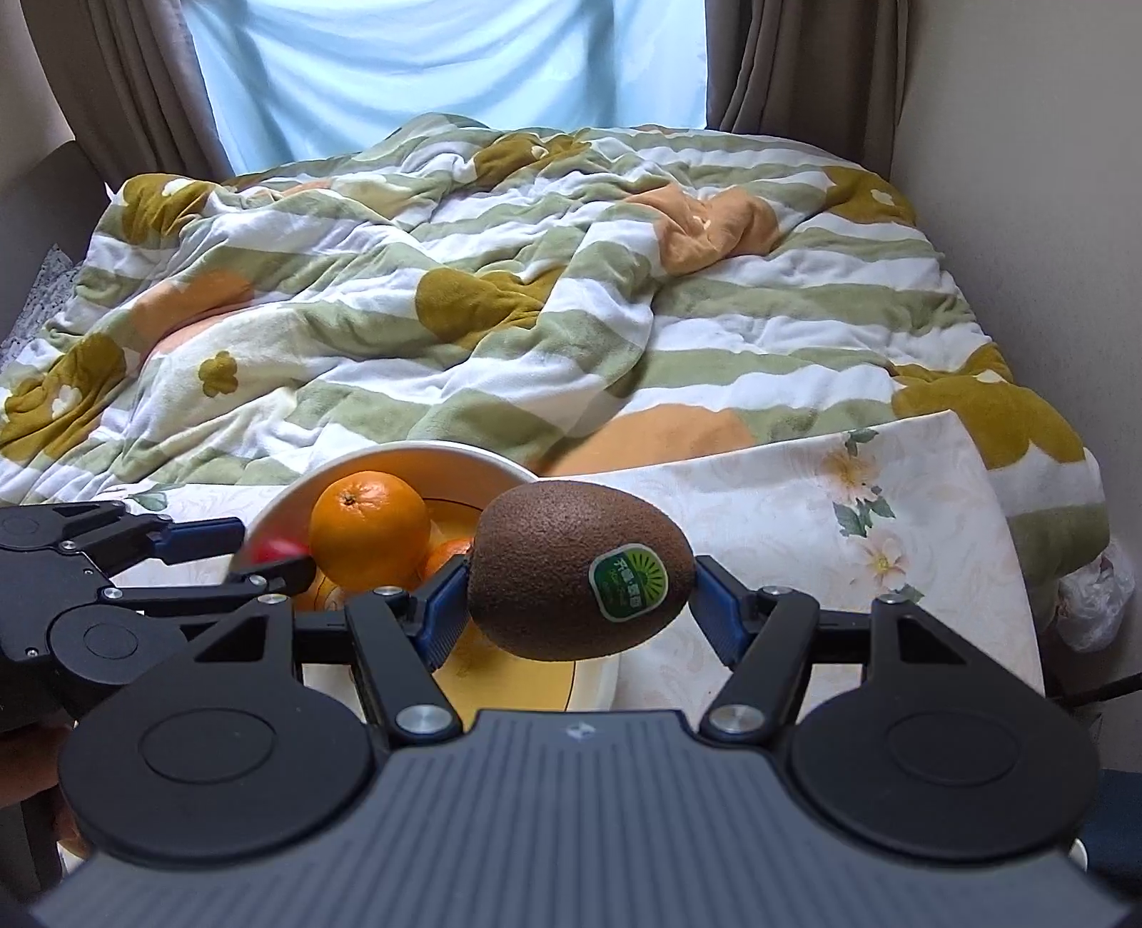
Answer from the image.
Left/right direction to push the brown kiwi to the orange at (370, 523): left.
Pushing the orange at (370, 523) to the brown kiwi moves it, in depth from the camera, closer
